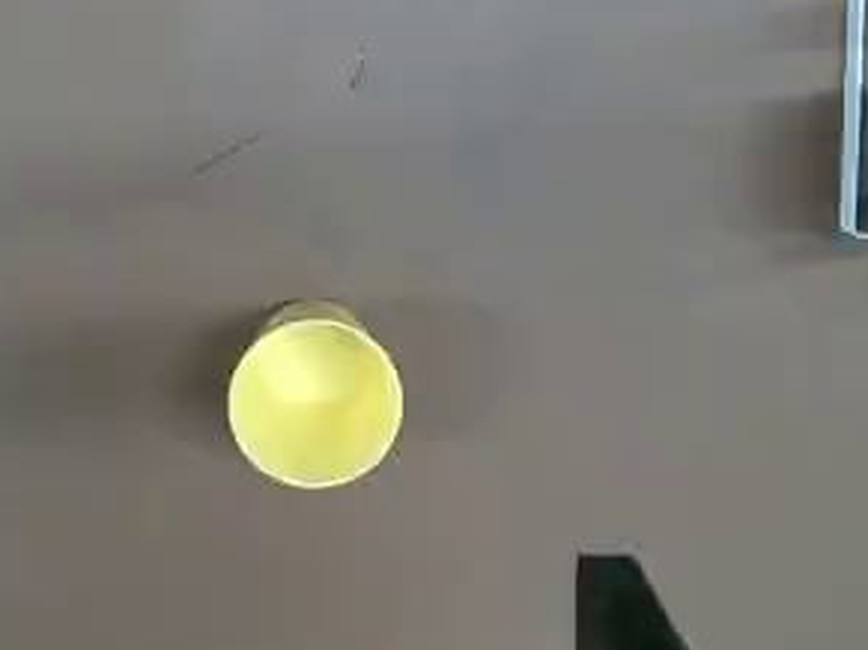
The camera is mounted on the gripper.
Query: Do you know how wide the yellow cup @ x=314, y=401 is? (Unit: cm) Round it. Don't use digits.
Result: eight centimetres
